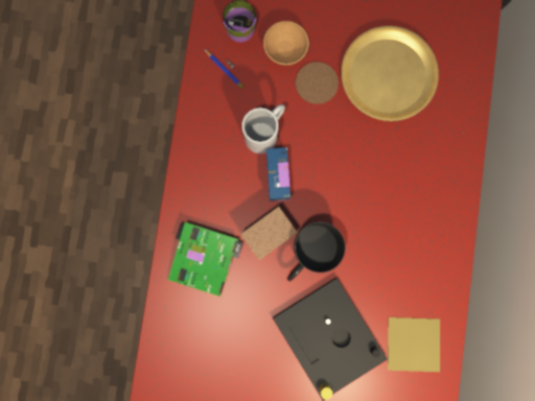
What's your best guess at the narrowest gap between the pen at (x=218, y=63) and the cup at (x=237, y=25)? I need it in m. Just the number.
0.054

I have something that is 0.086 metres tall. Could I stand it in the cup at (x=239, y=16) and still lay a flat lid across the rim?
no

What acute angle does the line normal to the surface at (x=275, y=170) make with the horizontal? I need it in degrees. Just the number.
90

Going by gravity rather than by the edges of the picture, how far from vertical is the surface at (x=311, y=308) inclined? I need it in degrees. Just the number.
90

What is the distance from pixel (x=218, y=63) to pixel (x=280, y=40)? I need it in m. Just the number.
0.143

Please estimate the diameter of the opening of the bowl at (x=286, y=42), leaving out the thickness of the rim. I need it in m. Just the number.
0.089

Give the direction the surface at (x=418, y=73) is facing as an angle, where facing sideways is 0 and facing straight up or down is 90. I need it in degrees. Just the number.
90

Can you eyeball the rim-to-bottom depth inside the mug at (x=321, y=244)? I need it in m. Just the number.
0.088

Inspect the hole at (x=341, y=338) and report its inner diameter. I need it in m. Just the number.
0.039

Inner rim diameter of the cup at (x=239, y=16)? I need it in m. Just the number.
0.066

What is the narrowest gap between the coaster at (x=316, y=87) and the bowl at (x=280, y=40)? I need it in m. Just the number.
0.022

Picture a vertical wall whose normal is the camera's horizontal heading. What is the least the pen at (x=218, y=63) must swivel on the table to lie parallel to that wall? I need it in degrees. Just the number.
45

